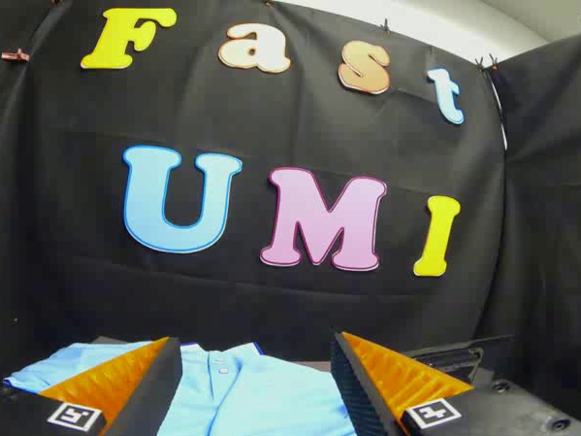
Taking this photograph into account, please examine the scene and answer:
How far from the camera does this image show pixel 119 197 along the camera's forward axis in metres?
0.905

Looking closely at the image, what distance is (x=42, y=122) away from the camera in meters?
0.821

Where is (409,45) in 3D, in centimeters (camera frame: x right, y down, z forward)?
(58.8, -91.8, 121.8)

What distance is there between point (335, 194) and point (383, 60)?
2.353 ft

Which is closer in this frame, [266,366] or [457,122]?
[266,366]

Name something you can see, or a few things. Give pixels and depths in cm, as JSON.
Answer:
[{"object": "light blue collared shirt", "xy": [251, 427], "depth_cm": 24.3}]

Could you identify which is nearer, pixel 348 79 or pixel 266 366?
pixel 266 366

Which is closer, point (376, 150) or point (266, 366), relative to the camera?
point (266, 366)

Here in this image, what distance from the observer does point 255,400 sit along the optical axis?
0.936 ft

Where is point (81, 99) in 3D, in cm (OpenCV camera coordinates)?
(-72.2, -47.5, 86.7)

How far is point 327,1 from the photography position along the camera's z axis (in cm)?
114.7

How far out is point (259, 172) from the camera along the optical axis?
3.409 feet

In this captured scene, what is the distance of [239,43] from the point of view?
102.6 centimetres

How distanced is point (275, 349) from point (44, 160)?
3.582 feet

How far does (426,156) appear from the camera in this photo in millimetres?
1205

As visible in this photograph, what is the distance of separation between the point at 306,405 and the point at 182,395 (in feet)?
0.436

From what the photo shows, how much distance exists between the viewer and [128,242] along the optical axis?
90.6cm

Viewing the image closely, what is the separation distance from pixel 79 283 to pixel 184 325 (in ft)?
1.263
